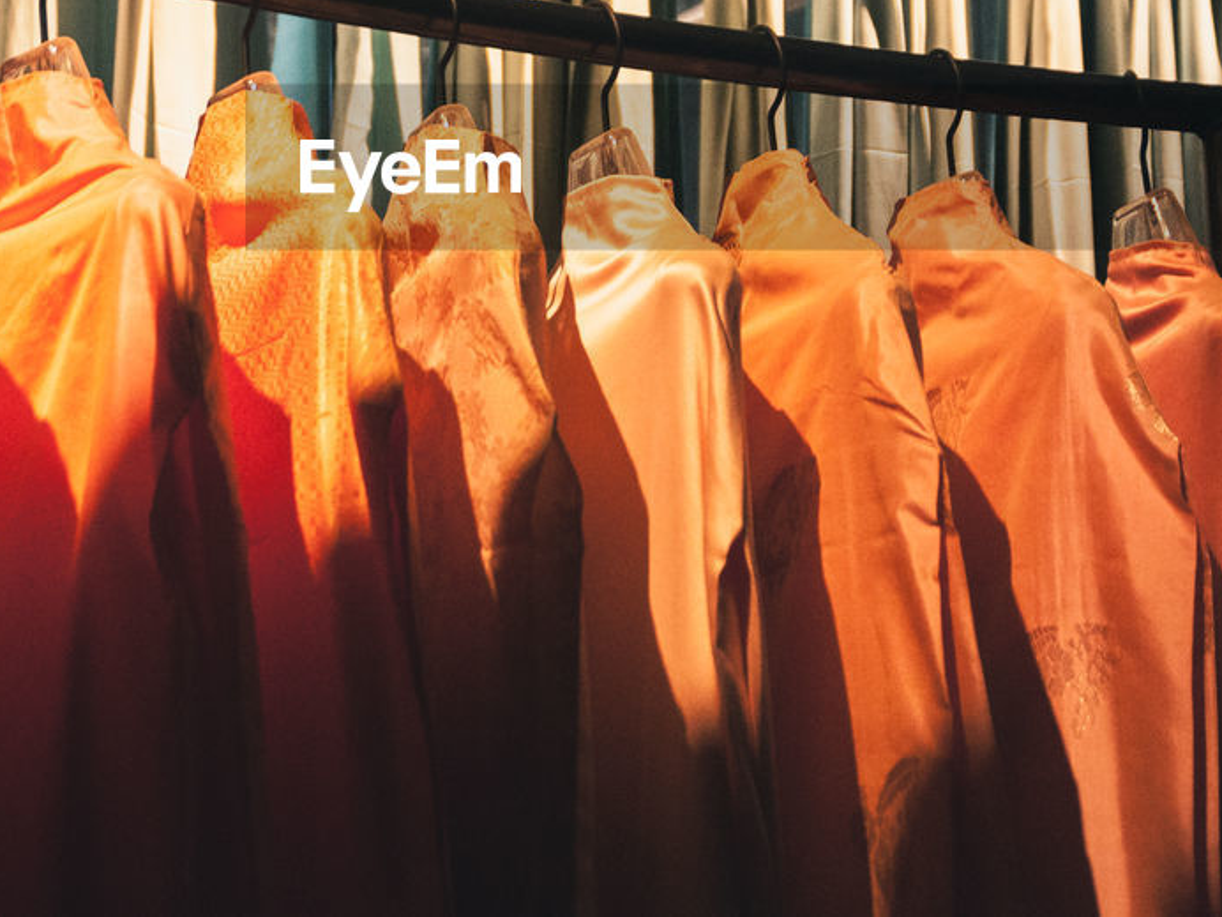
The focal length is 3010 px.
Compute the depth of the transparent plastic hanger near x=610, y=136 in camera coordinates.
Approx. 2349 millimeters

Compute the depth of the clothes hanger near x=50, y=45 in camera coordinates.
Approx. 2189 millimeters

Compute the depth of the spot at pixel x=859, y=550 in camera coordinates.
Approx. 2238 millimeters

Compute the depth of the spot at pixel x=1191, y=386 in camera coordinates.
Approx. 2415 millimeters

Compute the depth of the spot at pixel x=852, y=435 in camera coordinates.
Approx. 2259 millimeters

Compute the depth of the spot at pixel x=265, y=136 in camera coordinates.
Approx. 2219 millimeters

